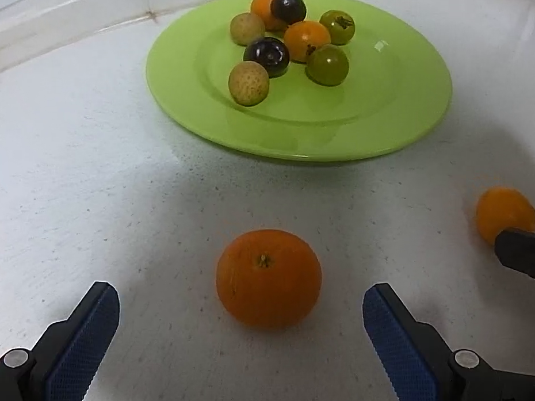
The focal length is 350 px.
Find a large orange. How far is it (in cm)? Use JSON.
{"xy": [268, 272], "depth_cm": 12.3}
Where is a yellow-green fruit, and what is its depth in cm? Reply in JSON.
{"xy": [249, 83], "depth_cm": 20.5}
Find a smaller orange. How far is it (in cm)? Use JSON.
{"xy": [502, 207], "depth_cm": 13.8}
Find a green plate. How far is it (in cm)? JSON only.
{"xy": [396, 91], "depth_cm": 21.6}
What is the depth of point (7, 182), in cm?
20.0
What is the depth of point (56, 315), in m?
0.15
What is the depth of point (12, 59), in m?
0.29
